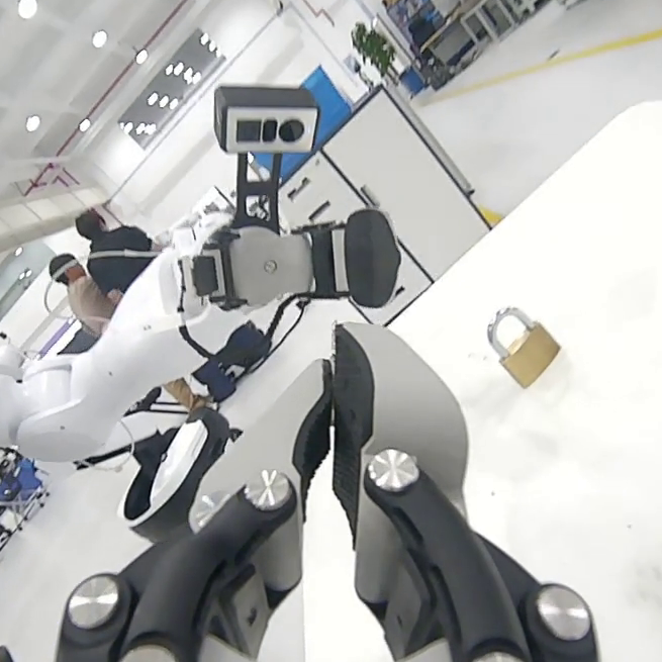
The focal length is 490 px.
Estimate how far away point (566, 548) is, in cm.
26.2
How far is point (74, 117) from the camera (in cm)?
553.6
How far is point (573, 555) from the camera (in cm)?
25.6
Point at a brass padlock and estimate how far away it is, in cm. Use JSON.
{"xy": [528, 350], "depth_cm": 37.4}
